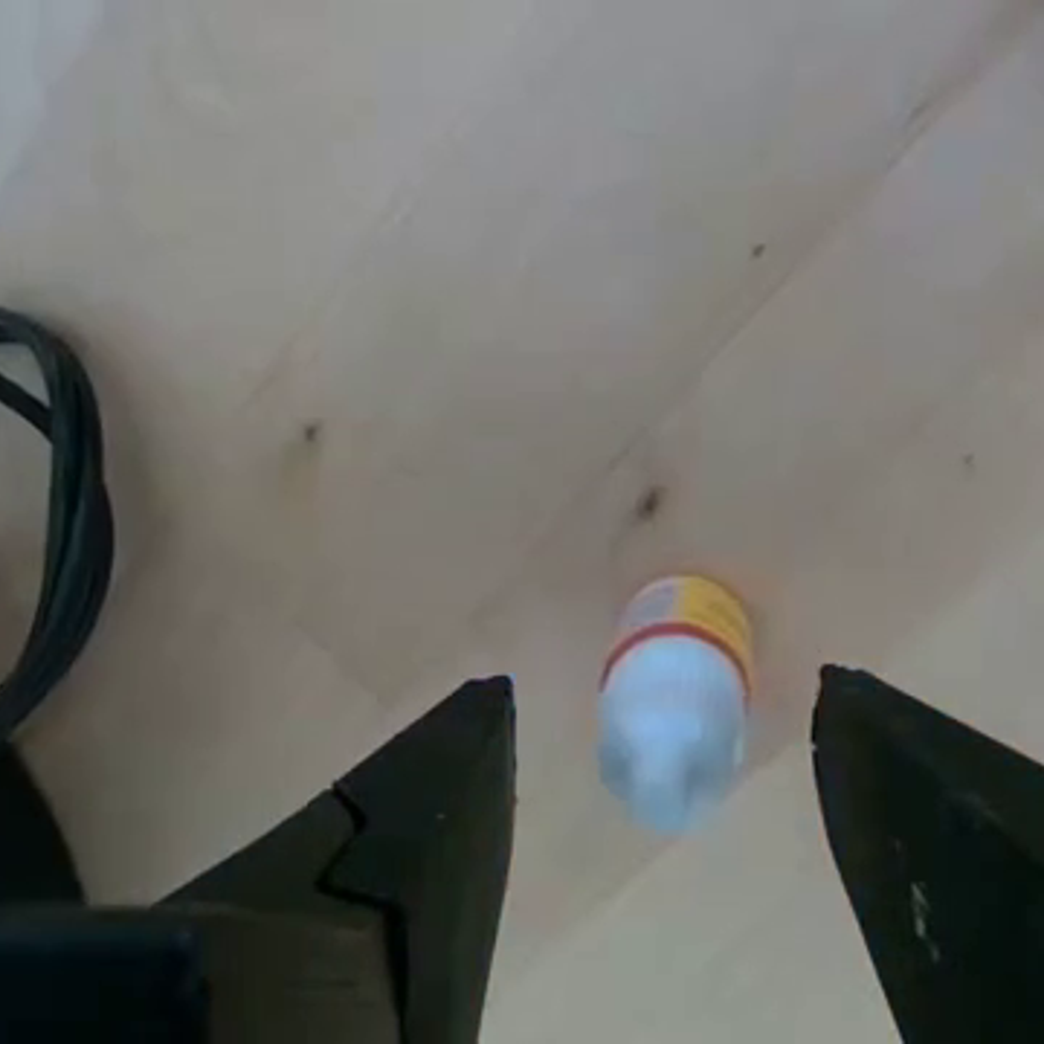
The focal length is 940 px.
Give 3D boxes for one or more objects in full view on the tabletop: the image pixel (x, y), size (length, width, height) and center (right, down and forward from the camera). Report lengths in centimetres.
1. small white bottle: [677, 674]; [1.7, 1.6, 4.3]; [1.9, 1.9, 11.8] cm

